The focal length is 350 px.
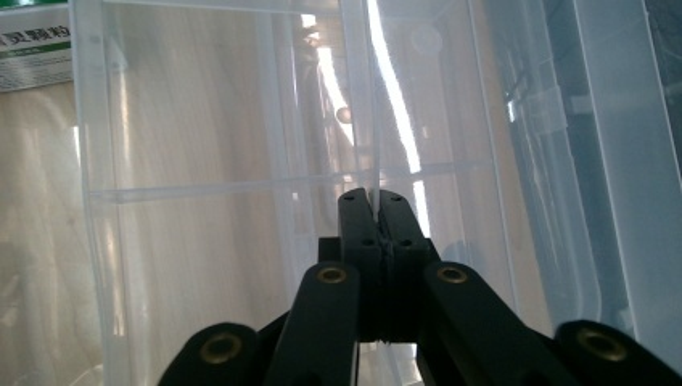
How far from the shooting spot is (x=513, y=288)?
12.44 inches

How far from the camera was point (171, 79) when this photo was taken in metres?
0.26

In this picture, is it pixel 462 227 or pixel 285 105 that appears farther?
pixel 462 227

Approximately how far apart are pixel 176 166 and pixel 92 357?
135 millimetres

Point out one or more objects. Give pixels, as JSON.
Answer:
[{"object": "thin upright clear partition", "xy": [373, 121]}]

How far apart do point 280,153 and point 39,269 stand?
173 millimetres

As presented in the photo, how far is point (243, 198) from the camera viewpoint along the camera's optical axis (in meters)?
0.27

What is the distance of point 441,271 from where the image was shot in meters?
0.07

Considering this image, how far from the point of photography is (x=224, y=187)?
0.27 m

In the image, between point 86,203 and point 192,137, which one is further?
point 192,137

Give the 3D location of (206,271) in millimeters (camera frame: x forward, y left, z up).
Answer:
(258, 99, -58)

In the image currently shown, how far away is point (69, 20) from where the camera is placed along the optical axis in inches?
6.90

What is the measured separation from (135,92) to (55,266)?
0.13 m

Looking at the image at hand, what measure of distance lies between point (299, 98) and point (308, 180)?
6.8 cm

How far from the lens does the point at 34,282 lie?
0.22 m

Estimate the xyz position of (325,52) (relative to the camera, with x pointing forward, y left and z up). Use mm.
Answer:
(291, 12, 117)

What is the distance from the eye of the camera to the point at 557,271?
0.33 metres
